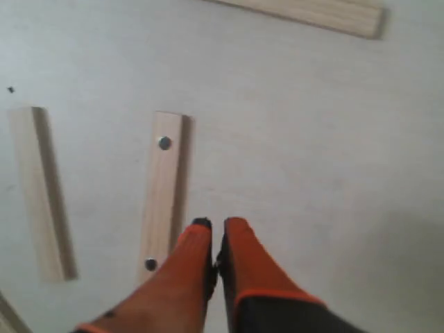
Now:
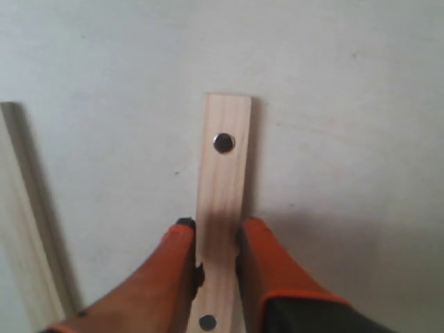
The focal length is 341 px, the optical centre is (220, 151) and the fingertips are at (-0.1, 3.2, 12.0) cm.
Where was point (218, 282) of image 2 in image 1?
[158, 234]
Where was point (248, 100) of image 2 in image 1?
[181, 117]
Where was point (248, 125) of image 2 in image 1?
[180, 133]
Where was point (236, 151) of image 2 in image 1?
[172, 149]
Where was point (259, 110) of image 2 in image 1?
[188, 123]
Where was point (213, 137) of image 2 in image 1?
[158, 139]
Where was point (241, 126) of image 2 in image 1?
[176, 133]
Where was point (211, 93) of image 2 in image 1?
[158, 111]
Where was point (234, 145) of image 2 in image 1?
[171, 145]
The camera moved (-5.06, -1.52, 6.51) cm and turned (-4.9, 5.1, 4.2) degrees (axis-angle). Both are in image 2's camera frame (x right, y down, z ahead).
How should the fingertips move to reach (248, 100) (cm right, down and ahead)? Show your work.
In image 1: (181, 117)
Lens distortion: small
Without the rotation = (181, 117) rotated by (4.9, -5.1, -4.2) degrees = (146, 91)
Parallax in x = 146 − 248 = -102 px
Pixels from centre = 146 − 220 = -74 px
Depth = (focal length × move right − pixels from centre × move ahead) ÷ parallax = (341 × (-5.06) − (-74) × 6.51) ÷ (-102) = (-1725.46 − (-481.74)) ÷ (-102) = -1243.72 ÷ (-102) = 12.2 cm
Right of the camera = (x − centre x) × depth ÷ focal length = (248 − 220) × 12.2 ÷ 341 = 1.0 cm
Down from the camera = (y − centre y) × depth ÷ focal length = (100 − 151) × 12.2 ÷ 341 = -1.8 cm
Offset = (right, down, depth) − fingertips = (1.0, -1.8, 12.2) − (-0.1, 3.2, 12.0) = (1.1, -5.0, 0.2) cm
If I closed now, would that point be between the fingertips? no
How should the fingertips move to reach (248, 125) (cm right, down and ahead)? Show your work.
In image 1: (180, 133)
Lens distortion: small
Without the rotation = (180, 133) rotated by (4.9, -5.1, -4.2) degrees = (146, 107)
Parallax in x = 146 − 248 = -102 px
Pixels from centre = 146 − 220 = -74 px
Depth = (focal length × move right − pixels from centre × move ahead) ÷ parallax = (341 × (-5.06) − (-74) × 6.51) ÷ (-102) = (-1725.46 − (-481.74)) ÷ (-102) = -1243.72 ÷ (-102) = 12.2 cm
Right of the camera = (x − centre x) × depth ÷ focal length = (248 − 220) × 12.2 ÷ 341 = 1.0 cm
Down from the camera = (y − centre y) × depth ÷ focal length = (125 − 151) × 12.2 ÷ 341 = -0.9 cm
Offset = (right, down, depth) − fingertips = (1.0, -0.9, 12.2) − (-0.1, 3.2, 12.0) = (1.1, -4.1, 0.2) cm
If I closed now, would that point be between the fingertips? no
